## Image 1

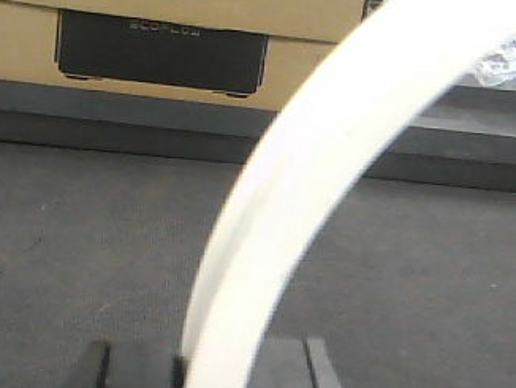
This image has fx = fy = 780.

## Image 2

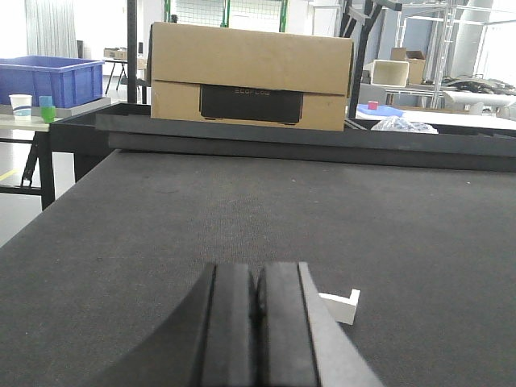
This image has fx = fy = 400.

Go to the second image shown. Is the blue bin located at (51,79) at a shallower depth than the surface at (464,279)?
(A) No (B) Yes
(A) No
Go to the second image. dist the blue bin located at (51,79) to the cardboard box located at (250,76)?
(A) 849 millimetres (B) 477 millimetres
(A) 849 millimetres
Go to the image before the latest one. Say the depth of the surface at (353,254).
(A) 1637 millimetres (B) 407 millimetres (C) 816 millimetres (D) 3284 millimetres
(C) 816 millimetres
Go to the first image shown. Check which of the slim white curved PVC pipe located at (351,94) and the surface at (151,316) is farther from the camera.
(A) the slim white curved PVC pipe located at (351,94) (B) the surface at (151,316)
(B) the surface at (151,316)
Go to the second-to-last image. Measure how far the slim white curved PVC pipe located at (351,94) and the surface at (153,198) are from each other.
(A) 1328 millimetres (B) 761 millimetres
(B) 761 millimetres
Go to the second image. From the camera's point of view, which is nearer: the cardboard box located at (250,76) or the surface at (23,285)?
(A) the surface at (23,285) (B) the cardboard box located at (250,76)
(A) the surface at (23,285)
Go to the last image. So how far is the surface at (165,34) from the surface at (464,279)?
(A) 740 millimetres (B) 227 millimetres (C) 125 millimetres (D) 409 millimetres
(A) 740 millimetres
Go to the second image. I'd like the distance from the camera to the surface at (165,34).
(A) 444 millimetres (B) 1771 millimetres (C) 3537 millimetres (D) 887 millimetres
(D) 887 millimetres
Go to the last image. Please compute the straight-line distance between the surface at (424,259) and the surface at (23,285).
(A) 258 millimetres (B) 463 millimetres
(B) 463 millimetres
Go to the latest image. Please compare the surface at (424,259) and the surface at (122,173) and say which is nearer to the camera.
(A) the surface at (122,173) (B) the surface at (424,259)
(B) the surface at (424,259)
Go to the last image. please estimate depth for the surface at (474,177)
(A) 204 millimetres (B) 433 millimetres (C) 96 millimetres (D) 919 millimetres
(D) 919 millimetres
